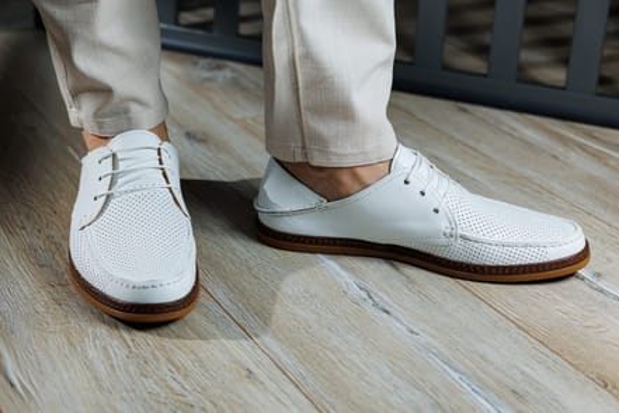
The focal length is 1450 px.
how far between the white leather shoe at (420, 226) and the brown rubber sole at (427, 259)
In metres, please.
0.04 m.

The trouser hem at (333, 155) and the spot at (225, 305): distance in metres?
0.16 m.

Range to the spot at (433, 104) in metres?
1.71 m.

Determine the distance from the spot at (433, 104) to the spot at (513, 221). In metres, please.
0.45 m.

For this image, determine the depth of the brown rubber sole at (427, 259). In metres, please.
1.29 m.

Give me the depth of the trouser hem at (333, 155). In metres, please.
1.25 m.

